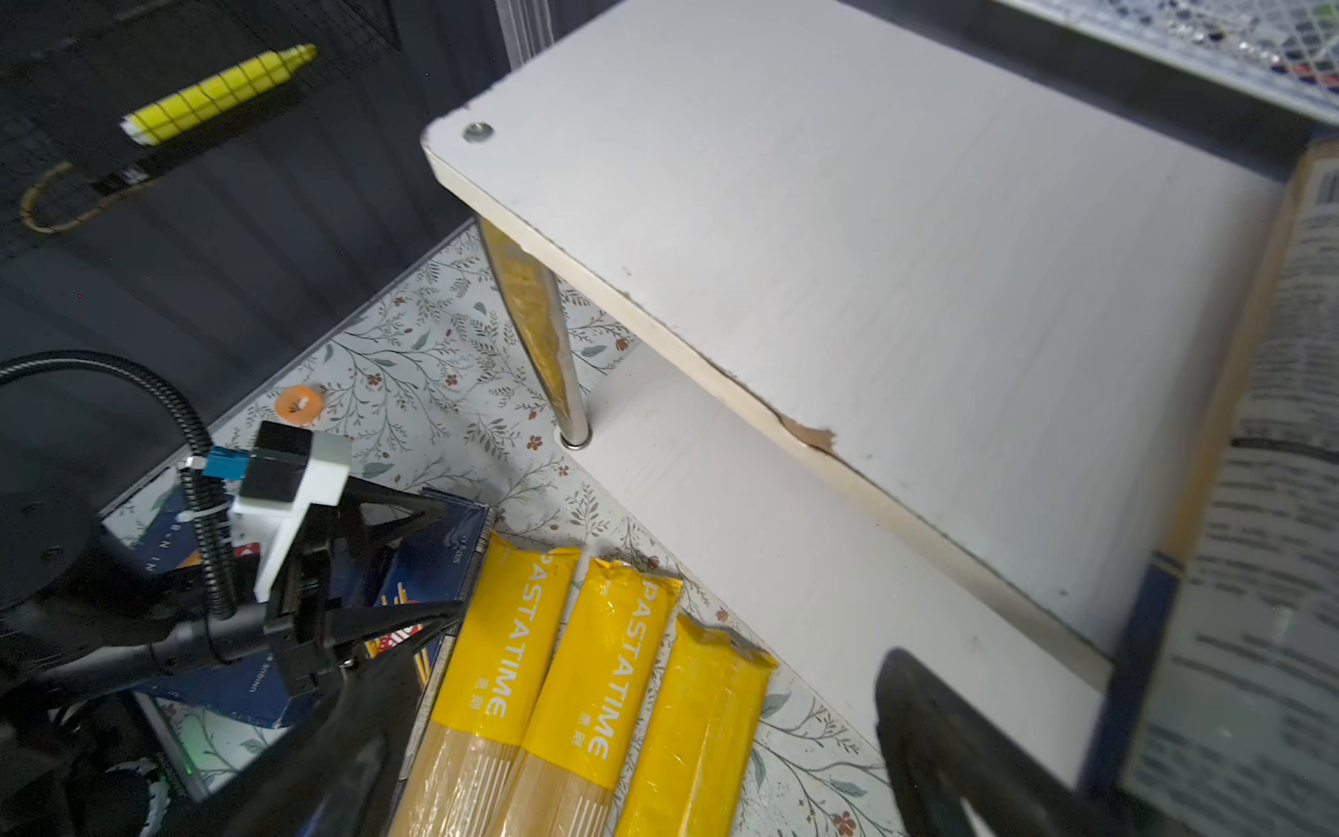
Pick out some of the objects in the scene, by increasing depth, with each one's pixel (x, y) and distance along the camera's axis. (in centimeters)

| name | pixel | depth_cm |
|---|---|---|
| yellow highlighter | [156, 123] | 28.6 |
| yellow pasta package | [687, 777] | 36.2 |
| yellow pasta package | [567, 771] | 36.3 |
| yellow pasta package | [489, 689] | 38.8 |

